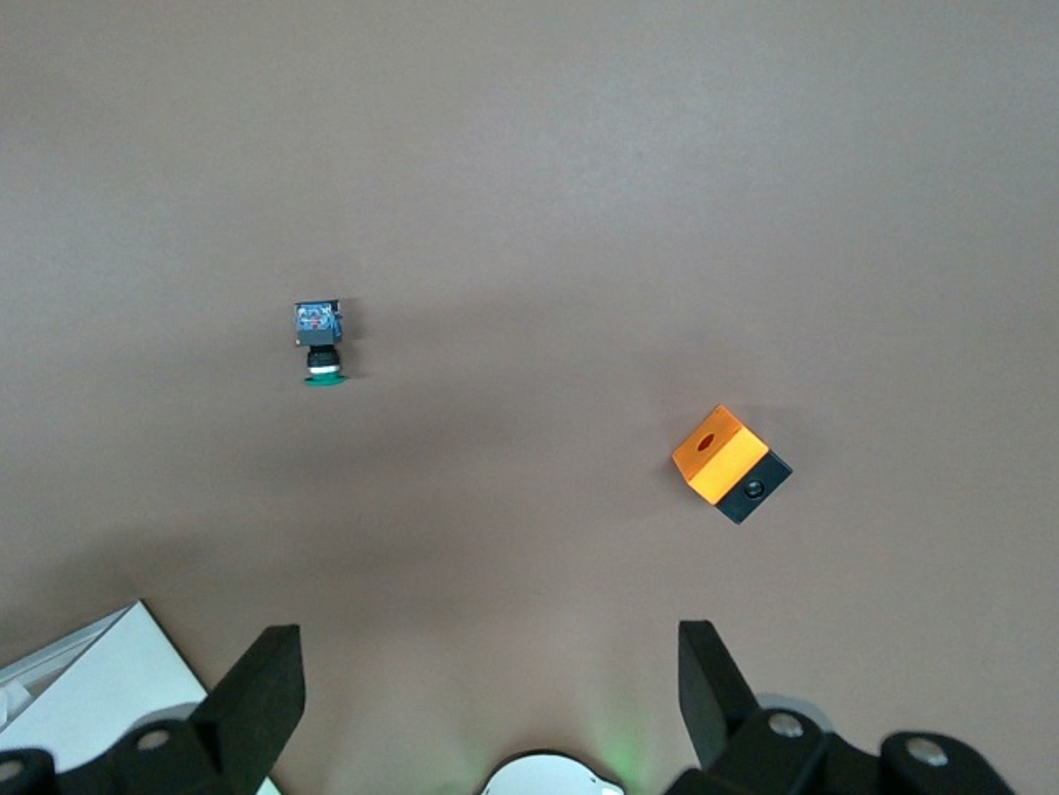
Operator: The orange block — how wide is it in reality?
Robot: 7.0 cm
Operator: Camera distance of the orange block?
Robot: 56.4 cm
